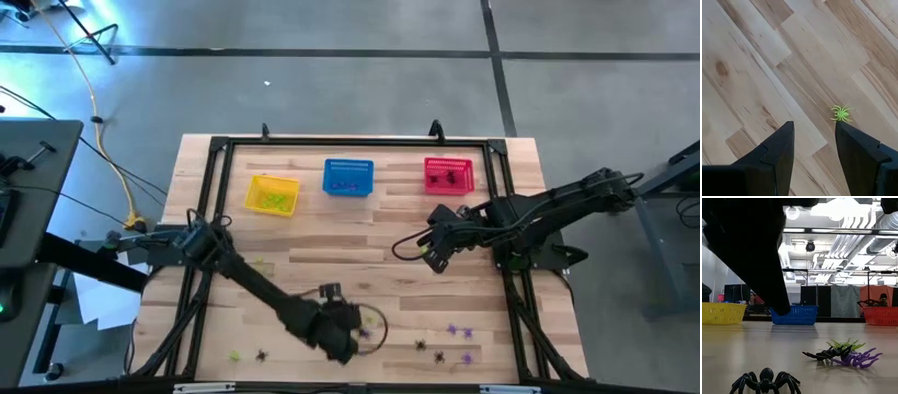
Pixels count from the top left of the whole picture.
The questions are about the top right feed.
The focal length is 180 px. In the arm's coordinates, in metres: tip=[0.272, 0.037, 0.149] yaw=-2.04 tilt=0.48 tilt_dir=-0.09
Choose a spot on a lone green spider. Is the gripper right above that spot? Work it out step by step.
Lone green spider: at (841, 113)
Going straight down, the gripper lands at: (827, 119)
Gap right in the image ≈ 0.021 m
Gap up in the image ≈ 0.009 m
Image right, in the arm's axes = (cos(yaw), sin(yaw)) = (cos(-2.04), sin(-2.04)) = (-0.452, -0.892)
Image up, in the arm's axes = (-sin(yaw), cos(yaw)) = (0.892, -0.452)
Move = gap right × image right + gap up × image up = 0.021 × (-0.452, -0.892) + 0.009 × (0.892, -0.452) = (-0.001, -0.023) m
Target = tip + move = (0.272, 0.037) + (-0.001, -0.023) = (0.271, 0.014) m
Distance to move = √((-0.001)² + (-0.023)²) = 0.023 m
Lined up (within 0.02 m)? 0.023 ≥ 0.02, so no
